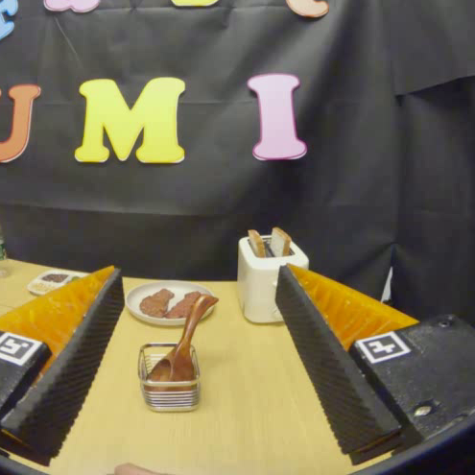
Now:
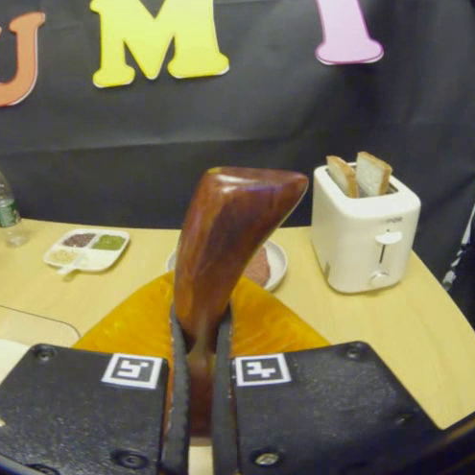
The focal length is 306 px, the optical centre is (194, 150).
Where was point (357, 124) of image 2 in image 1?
[281, 206]
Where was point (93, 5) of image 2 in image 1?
[82, 89]
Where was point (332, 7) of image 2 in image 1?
[271, 111]
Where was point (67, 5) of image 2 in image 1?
[60, 84]
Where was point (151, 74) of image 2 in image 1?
[122, 156]
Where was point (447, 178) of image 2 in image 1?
[363, 247]
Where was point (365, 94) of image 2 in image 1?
[290, 182]
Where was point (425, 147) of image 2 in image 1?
[342, 222]
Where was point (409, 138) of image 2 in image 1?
[328, 216]
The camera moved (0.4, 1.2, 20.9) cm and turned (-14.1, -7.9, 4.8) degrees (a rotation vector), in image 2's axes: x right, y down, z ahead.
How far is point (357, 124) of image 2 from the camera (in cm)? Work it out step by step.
In image 1: (281, 206)
Lens distortion: too large to triangulate
Estimated depth ≈ 68.0 cm
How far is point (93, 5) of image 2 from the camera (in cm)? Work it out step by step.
In image 1: (82, 89)
Lens distortion: too large to triangulate
Estimated depth ≈ 72.4 cm
